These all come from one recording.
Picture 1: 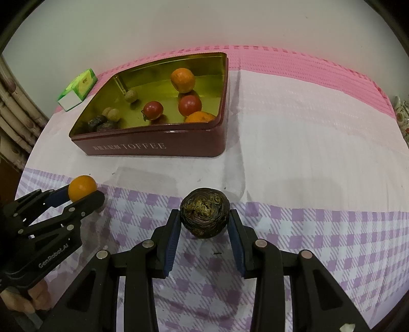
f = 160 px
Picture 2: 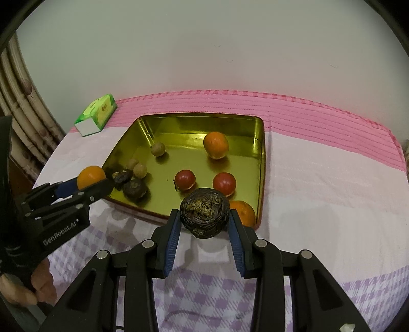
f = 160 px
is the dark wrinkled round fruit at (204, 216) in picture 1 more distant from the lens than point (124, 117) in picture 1 no
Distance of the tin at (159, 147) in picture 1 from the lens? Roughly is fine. around 17 centimetres
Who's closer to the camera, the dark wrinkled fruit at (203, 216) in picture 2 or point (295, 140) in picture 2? the dark wrinkled fruit at (203, 216) in picture 2
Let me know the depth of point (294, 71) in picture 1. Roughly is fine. around 24 centimetres
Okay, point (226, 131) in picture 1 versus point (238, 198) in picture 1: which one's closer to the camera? point (238, 198) in picture 1
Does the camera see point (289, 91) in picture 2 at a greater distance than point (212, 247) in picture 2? yes
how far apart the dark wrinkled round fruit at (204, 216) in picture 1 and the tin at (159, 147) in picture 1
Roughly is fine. around 10 centimetres
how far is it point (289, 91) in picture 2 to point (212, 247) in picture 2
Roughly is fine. around 39 centimetres
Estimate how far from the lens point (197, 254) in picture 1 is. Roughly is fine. around 13 centimetres
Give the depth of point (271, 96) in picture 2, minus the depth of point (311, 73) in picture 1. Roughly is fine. 11 centimetres
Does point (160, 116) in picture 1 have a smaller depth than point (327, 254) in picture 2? no
